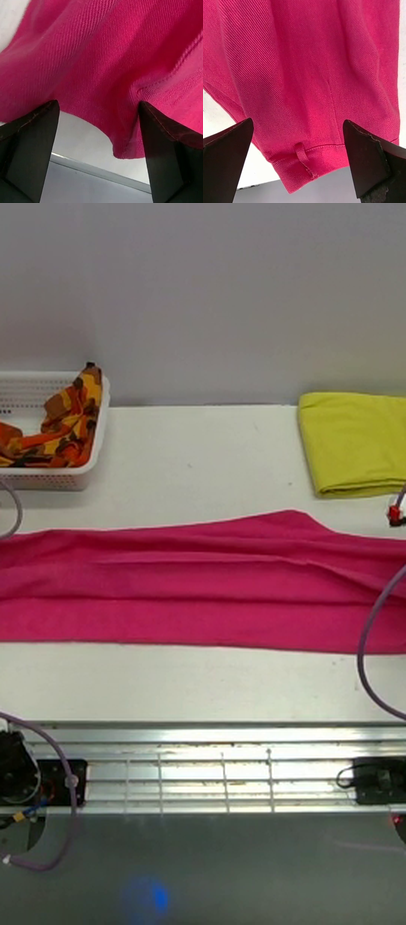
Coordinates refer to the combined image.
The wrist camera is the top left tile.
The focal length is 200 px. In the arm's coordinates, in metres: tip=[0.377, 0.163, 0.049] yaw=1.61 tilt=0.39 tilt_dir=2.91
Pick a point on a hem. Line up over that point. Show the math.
Hem: at (184, 58)
Spot straight below the gripper: (97, 97)
Offset right in the picture: about 0.058 m
Offset up in the picture: about 0.038 m
Picture right, in the arm's axes = (cos(yaw), sin(yaw)) = (cos(1.61), sin(1.61)) = (-0.039, 0.999)
Picture up, in the arm's axes = (-sin(yaw), cos(yaw)) = (-0.999, -0.039)
Move = offset right * picture right + offset up * picture up = 0.058 * (-0.039, 0.999) + 0.038 * (-0.999, -0.039) = (-0.040, 0.056) m
New position = tip + move = (0.377, 0.163) + (-0.040, 0.056) = (0.337, 0.219) m
Distance to move = sqrt((-0.040)^2 + 0.056^2) = 0.069 m
Lined up to begin with (within 0.02 m)? 0.069 >= 0.02, so no
